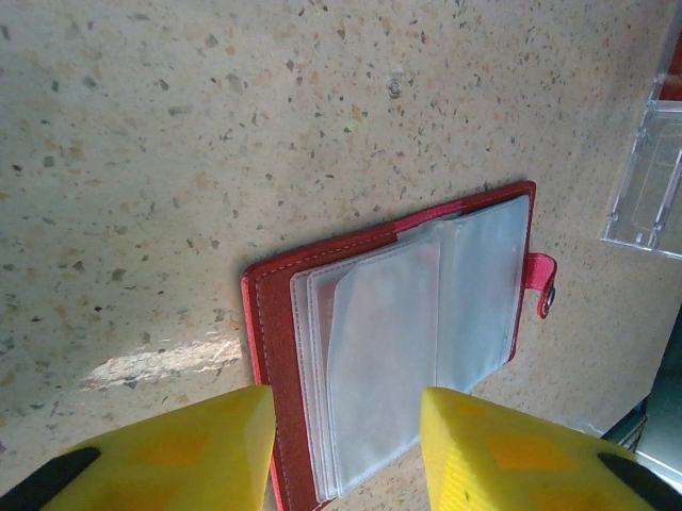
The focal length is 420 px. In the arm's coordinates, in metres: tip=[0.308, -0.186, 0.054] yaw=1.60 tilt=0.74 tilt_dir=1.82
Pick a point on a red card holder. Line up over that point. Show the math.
Red card holder: pixel (266, 279)
Where the gripper would land: (257, 340)
Offset right in the image ≈ 0.004 m
Offset up in the image ≈ 0.019 m
Image right, in the arm's axes = (cos(yaw), sin(yaw)) = (cos(1.60), sin(1.60)) = (-0.029, 1.000)
Image up, in the arm's axes = (-sin(yaw), cos(yaw)) = (-1.000, -0.029)
Move = offset right * image right + offset up * image up = 0.004 * (-0.029, 1.000) + 0.019 * (-1.000, -0.029) = (-0.019, 0.003) m
Goal = tip + move = (0.308, -0.186) + (-0.019, 0.003) = (0.289, -0.183) m
Length of the move = sqrt((-0.019)^2 + 0.003^2) = 0.019 m
Lined up already (within 0.02 m)? 0.019 < 0.02, so yes
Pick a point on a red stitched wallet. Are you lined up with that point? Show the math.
Red stitched wallet: pixel (474, 218)
Where the gripper would land: (257, 340)
Offset right in the image ≈ 0.097 m
Offset up in the image ≈ 0.022 m
Image right, in the arm's axes = (cos(yaw), sin(yaw)) = (cos(1.60), sin(1.60)) = (-0.029, 1.000)
Image up, in the arm's axes = (-sin(yaw), cos(yaw)) = (-1.000, -0.029)
Move = offset right * image right + offset up * image up = 0.097 * (-0.029, 1.000) + 0.022 * (-1.000, -0.029) = (-0.025, 0.096) m
Goal = tip + move = (0.308, -0.186) + (-0.025, 0.096) = (0.283, -0.090) m
Length of the move = sqrt((-0.025)^2 + 0.096^2) = 0.099 m
Lined up (within 0.02 m)? 0.099 >= 0.02, so no
